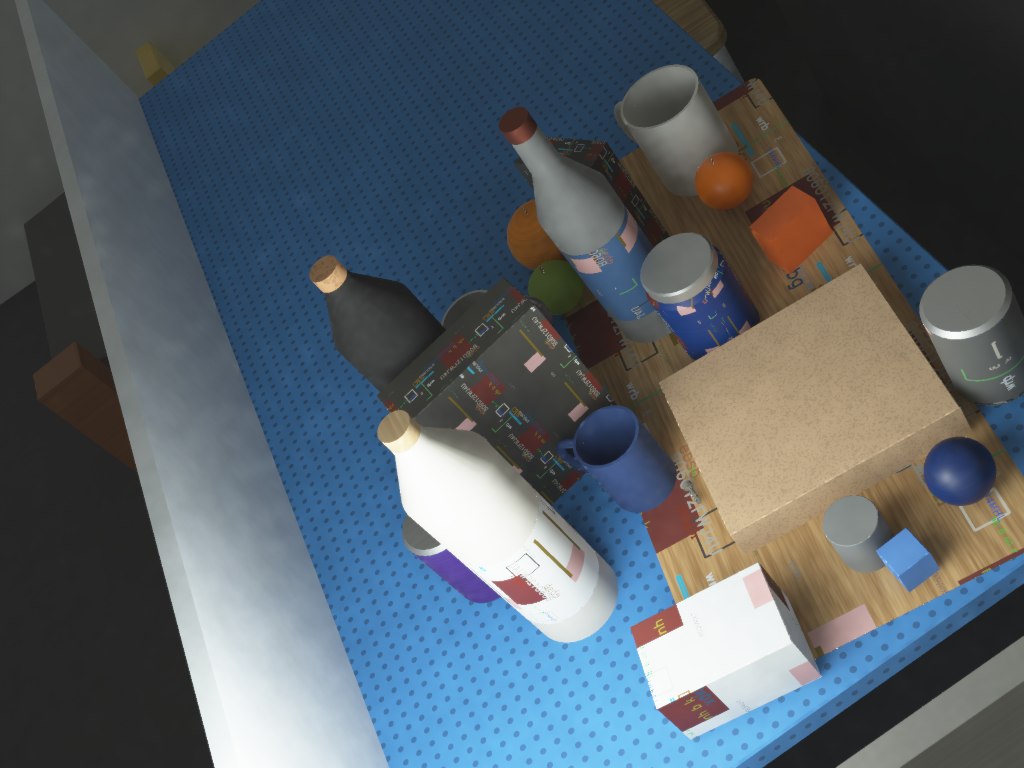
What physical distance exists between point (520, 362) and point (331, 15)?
107.2 centimetres

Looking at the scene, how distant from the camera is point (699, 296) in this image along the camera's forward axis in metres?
1.281

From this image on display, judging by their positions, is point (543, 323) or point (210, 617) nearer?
point (210, 617)

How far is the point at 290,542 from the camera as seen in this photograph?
147.0 centimetres

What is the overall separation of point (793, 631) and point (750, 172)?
53.5 centimetres

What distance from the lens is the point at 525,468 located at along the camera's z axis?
1.321 m

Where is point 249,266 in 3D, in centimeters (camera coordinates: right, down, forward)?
(-35.3, -15.8, 186.1)

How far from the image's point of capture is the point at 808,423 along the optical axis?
1.218 metres

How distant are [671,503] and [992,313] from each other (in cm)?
34.7

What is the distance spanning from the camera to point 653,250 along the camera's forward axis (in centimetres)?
132.0

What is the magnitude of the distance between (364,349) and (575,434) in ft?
0.690

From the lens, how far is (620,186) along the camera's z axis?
1.381 meters

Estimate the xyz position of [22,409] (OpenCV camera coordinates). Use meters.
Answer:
(-1.314, 0.068, 3.713)

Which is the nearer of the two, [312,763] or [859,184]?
[312,763]

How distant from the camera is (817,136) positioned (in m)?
2.788

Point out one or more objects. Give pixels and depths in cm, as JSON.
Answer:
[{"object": "ball", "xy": [959, 471], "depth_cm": 110.4}, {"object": "mug", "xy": [633, 471], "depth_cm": 125.8}]

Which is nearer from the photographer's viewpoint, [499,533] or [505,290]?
[499,533]

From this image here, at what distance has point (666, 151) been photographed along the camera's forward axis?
1455 millimetres
